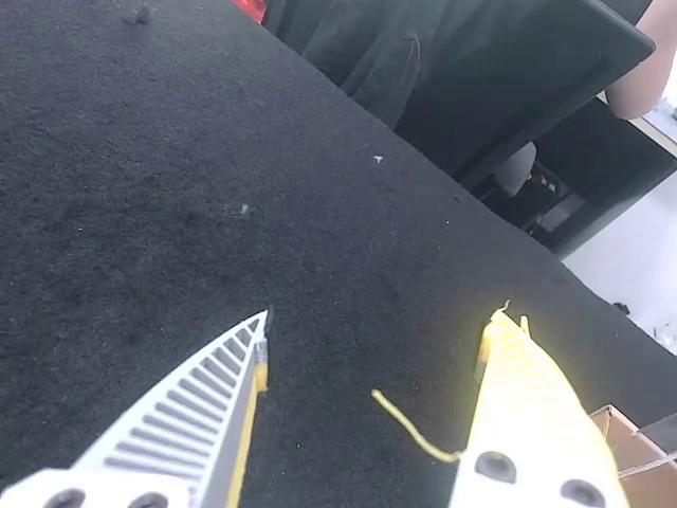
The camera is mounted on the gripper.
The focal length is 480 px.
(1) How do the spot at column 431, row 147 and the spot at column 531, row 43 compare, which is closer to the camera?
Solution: spot at column 531, row 43
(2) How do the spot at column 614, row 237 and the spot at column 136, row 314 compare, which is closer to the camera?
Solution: spot at column 136, row 314
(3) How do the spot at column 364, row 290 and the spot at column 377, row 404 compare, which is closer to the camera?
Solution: spot at column 377, row 404
